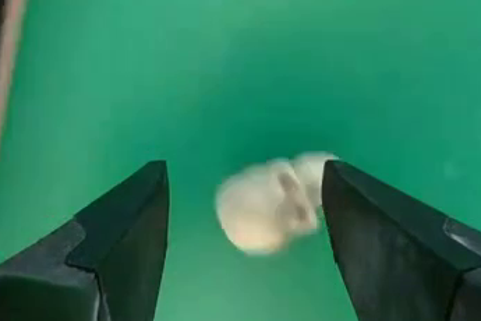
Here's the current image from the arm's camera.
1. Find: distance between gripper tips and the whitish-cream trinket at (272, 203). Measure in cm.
0.9 cm.
